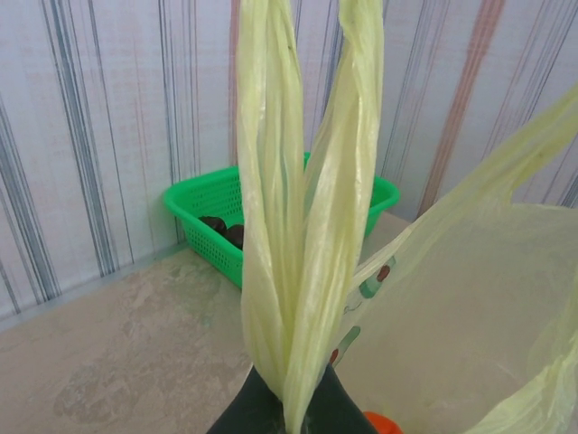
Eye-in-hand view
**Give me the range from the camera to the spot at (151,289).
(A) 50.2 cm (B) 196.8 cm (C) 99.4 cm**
(A)

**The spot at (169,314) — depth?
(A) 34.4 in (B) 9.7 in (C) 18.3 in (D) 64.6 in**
(C)

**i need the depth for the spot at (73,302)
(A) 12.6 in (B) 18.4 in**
(B)

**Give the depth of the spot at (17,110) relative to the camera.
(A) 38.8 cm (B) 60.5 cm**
(A)

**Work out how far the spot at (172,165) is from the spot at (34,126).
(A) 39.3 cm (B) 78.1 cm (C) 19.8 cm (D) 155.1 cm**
(C)

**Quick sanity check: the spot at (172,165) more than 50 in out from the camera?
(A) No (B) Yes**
(A)

